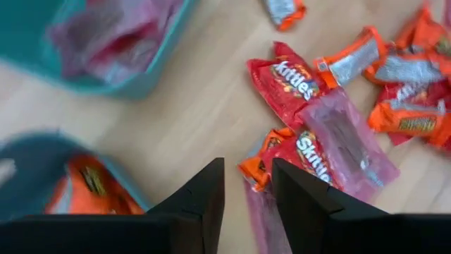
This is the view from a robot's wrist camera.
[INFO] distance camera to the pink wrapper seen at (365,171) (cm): 23.0
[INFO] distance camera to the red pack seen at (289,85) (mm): 227
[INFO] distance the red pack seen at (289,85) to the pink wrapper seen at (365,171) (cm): 11.7
